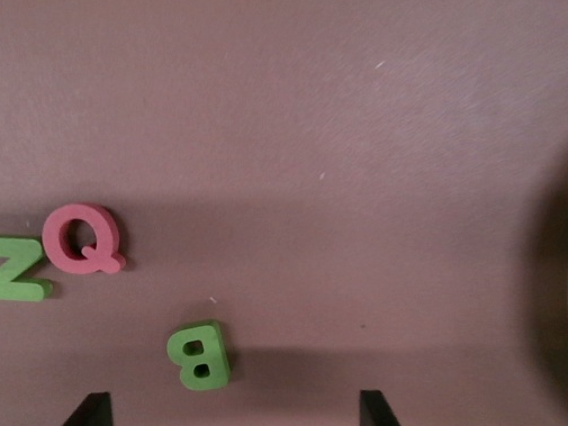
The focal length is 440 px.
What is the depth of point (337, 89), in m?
0.188
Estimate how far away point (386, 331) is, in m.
0.204
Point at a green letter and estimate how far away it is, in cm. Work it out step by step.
Location: (196, 347)
Opposite edges: (176, 363), (224, 351)
Size in pixels = sqrt((224 - 176)**2 + (363 - 351)**2) = 49 px
Real size ~ 2.3 cm
Distance = focal length * real size / size in pixels = 440 * 2.3 / 49 = 20.7 cm
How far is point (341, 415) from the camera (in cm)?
21.2
